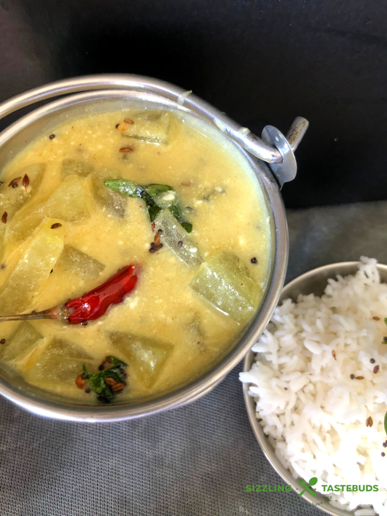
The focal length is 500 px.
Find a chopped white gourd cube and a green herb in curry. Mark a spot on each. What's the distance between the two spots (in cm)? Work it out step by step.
Chopped white gourd cube: at (53, 207), depth ≈ 19.6 cm
Green herb in curry: at (152, 198), depth ≈ 19.9 cm
Difference in the image plane ≈ 3.9 cm
Depth difference = 19.9 − 19.6 = 0.3 cm
Distance = √(difference in the image plane² + depth difference²) = √(3.9² + 0.3²) = 3.9 cm
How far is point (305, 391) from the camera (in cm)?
23.6
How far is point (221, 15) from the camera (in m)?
0.200
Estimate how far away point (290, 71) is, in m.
0.218
